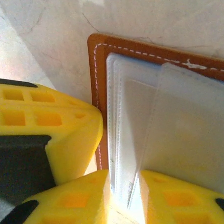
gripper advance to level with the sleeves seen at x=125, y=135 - 1.3 cm
